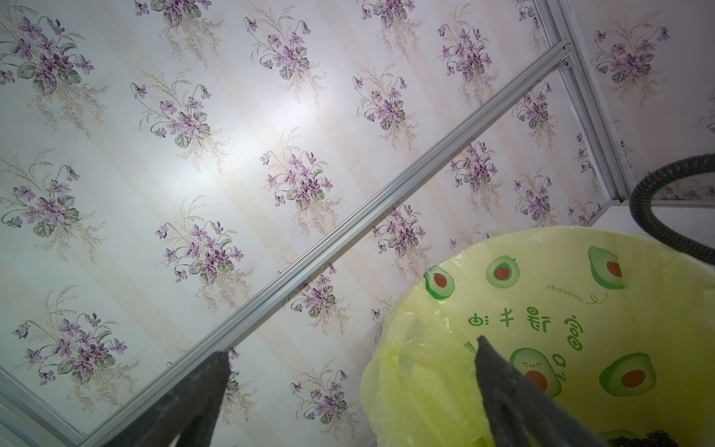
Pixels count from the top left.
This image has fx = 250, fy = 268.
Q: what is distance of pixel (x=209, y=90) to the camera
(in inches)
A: approx. 17.4 in
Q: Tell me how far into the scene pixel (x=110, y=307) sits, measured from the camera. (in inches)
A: approx. 16.1 in
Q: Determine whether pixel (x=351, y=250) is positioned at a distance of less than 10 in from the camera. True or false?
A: false
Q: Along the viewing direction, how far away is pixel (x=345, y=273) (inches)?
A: approx. 20.5 in
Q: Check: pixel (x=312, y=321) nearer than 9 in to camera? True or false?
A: false
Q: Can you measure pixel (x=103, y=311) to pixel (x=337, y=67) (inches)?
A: approx. 22.5 in
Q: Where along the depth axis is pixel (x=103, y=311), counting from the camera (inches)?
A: approx. 16.0 in
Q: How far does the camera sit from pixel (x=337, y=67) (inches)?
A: approx. 19.6 in
